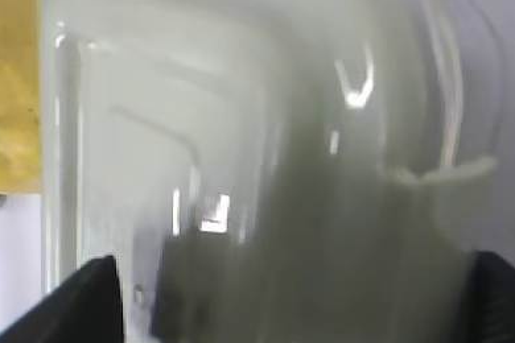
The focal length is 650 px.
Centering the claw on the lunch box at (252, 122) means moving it 5 millimetres left and 40 millimetres up.
